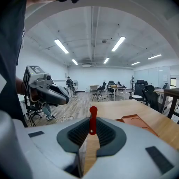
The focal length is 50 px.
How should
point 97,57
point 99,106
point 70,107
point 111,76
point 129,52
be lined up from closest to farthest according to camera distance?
point 99,106
point 70,107
point 129,52
point 97,57
point 111,76

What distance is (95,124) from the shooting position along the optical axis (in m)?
0.097

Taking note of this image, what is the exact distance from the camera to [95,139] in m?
0.247

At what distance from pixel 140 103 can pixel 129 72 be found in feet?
20.726

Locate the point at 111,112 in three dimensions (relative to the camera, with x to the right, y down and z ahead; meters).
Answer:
(0.242, 0.255, 0.520)

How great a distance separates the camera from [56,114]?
5.570ft

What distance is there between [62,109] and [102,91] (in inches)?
157.51

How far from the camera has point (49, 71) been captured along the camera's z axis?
2940 mm

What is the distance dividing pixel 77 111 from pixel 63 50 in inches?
119.06

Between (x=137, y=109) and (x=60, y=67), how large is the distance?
5325 millimetres

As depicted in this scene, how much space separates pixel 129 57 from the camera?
384.3cm

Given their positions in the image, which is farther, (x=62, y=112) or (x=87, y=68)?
(x=87, y=68)

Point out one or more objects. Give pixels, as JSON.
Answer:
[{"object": "box", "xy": [137, 122]}]

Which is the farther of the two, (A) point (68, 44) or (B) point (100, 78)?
(B) point (100, 78)

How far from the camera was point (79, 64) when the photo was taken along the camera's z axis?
535.9cm

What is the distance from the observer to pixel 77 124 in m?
0.066

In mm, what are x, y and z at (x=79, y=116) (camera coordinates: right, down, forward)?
(-333, 908, 1668)

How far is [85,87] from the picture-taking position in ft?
18.220
